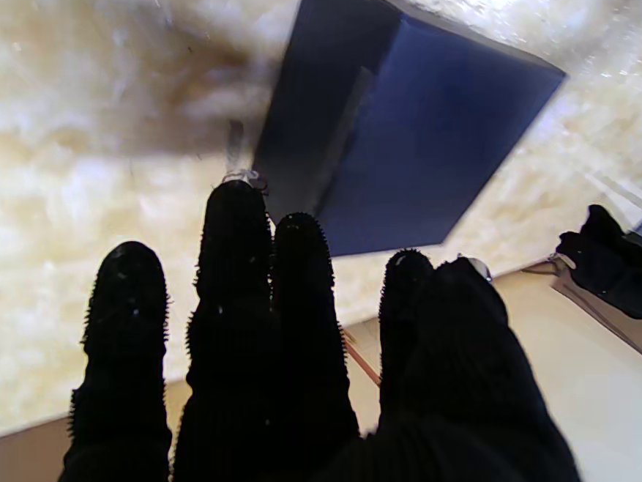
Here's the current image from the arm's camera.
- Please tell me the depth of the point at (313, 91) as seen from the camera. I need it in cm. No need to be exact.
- around 20 cm
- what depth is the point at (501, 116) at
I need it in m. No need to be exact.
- around 0.21 m
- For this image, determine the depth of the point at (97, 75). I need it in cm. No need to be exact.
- around 18 cm
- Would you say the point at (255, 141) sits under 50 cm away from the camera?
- yes
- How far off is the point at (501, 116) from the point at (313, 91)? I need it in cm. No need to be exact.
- around 10 cm
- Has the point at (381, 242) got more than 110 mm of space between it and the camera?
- yes
